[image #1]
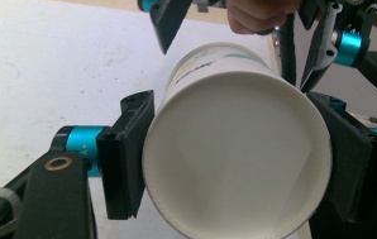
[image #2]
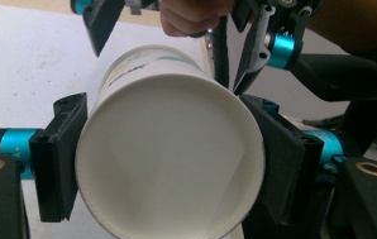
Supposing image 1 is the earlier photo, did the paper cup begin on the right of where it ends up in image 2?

yes

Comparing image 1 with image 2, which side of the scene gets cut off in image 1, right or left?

right

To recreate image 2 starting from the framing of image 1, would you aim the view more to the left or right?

right

